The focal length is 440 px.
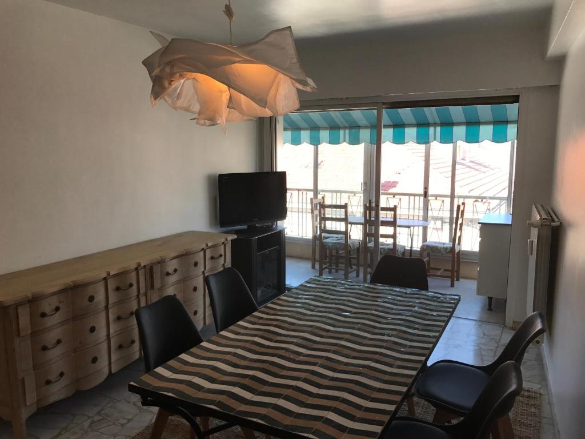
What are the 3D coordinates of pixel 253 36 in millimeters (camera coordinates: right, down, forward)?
(-359, -1704, 4133)

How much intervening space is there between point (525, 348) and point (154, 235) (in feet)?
10.0

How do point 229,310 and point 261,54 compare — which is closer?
point 261,54

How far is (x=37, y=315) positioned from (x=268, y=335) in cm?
132

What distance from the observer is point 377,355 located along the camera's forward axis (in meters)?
1.92

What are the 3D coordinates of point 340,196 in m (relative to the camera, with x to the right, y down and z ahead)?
(0.76, -0.37, 7.08)

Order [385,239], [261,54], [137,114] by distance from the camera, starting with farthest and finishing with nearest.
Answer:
[385,239]
[137,114]
[261,54]

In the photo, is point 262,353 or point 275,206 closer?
point 262,353

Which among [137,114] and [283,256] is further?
[283,256]

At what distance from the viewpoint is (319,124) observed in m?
6.86

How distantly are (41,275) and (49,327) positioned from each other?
0.38 meters

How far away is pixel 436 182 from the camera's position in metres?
6.56

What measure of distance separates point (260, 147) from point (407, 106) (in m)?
1.75

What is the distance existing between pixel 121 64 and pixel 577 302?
3479 millimetres

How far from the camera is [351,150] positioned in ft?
22.8

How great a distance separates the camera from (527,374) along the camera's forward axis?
10.8 feet

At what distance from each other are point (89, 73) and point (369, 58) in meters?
2.61

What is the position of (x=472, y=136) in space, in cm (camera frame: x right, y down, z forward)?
(248, -114, 614)

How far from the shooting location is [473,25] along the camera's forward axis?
12.2ft

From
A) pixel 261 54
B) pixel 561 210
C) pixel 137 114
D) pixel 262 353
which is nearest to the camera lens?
pixel 261 54

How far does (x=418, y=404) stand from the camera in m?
2.85

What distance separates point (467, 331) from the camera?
13.5 feet

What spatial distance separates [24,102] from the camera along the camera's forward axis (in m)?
2.85
